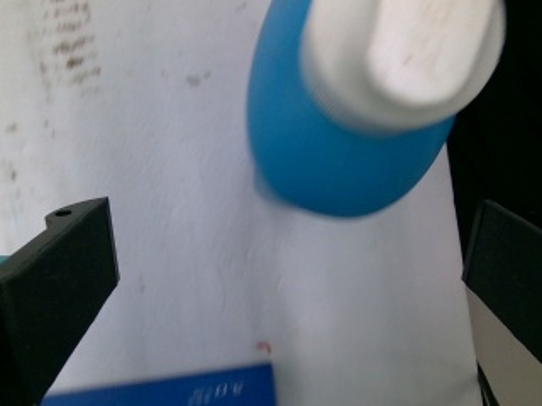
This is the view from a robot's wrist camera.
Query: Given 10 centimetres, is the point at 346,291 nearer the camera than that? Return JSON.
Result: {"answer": false}
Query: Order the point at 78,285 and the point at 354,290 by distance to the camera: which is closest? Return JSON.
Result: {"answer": "point at 78,285"}
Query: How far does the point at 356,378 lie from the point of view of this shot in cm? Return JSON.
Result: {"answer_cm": 25.7}
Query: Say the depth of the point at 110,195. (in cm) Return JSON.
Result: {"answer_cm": 24.3}
